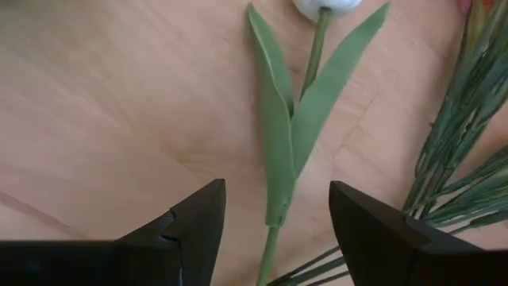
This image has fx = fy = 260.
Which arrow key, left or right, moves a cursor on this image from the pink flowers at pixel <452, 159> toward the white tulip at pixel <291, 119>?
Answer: left
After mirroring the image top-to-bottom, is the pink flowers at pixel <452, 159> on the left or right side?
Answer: right
